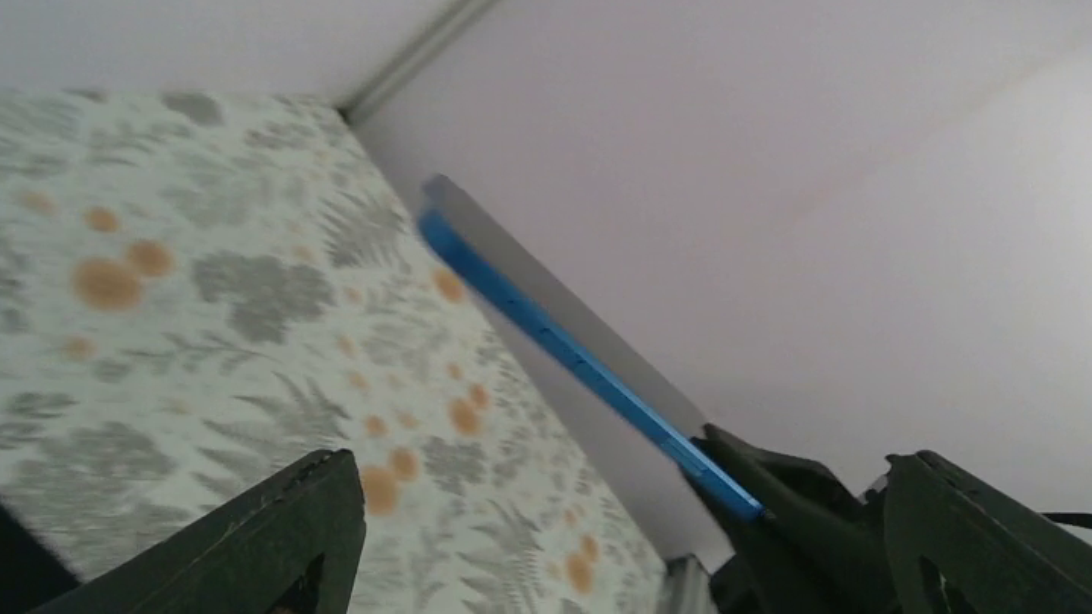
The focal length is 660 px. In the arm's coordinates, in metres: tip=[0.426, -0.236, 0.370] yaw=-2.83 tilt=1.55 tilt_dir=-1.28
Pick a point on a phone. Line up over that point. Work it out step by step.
Phone: at (552, 325)
Spot straight below the gripper: below the picture
Offset right in the picture: about 0.005 m
Offset up in the picture: about 0.078 m
Picture right, in the arm's axes = (cos(yaw), sin(yaw)) = (cos(-2.83), sin(-2.83)) = (-0.952, -0.307)
Picture up, in the arm's axes = (-sin(yaw), cos(yaw)) = (0.307, -0.952)
Move = offset right * picture right + offset up * picture up = 0.005 * (-0.952, -0.307) + 0.078 * (0.307, -0.952) = (0.019, -0.076) m
Target = tip + move = (0.426, -0.236) + (0.019, -0.076) = (0.445, -0.312) m
Distance to move = sqrt(0.019^2 + (-0.076)^2) = 0.078 m
Lined up already (within 0.02 m)? 0.078 >= 0.02, so no
